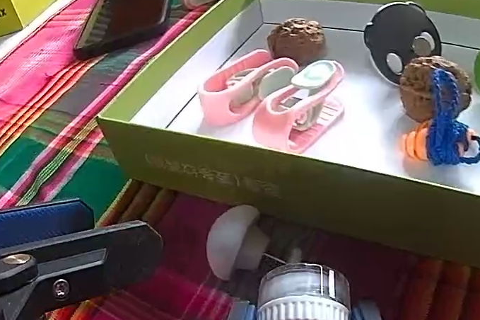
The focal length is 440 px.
Q: To place the green box at x=373, y=213 at the white round knob, which direction across the image would it travel, left or right?
A: Left.
Q: With the gripper fingers opening to 0.3 in, is the white round knob too wide to fit between them?
A: Yes.
Q: In the image, is the green box at x=373, y=213 down or up with respect to the white ribbed cap at x=304, y=319?
A: Up.
Q: Which direction in the image, down or up, should the white ribbed cap at x=304, y=319 be moved toward the white round knob?
A: Up.
